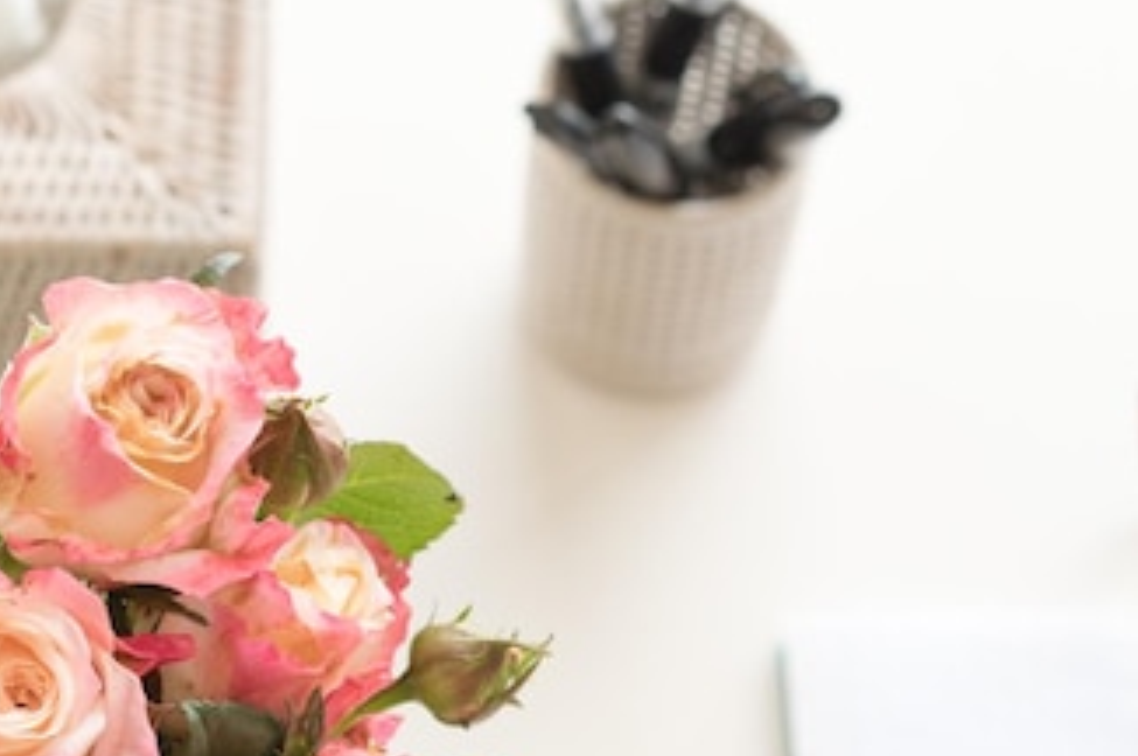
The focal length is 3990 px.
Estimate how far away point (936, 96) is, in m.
1.111
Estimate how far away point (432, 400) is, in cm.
105.4
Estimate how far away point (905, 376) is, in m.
1.062
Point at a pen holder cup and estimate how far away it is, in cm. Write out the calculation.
Pixel: (660, 250)
Edges: (607, 386), (737, 8)
Size in pixels = sqrt((737 - 607)**2 + (386 - 8)**2) = 400 px
Real size ~ 10.2 cm
Depth = focal length * real size / size in pixels = 3990 * 10.2 / 400 = 101.7 cm
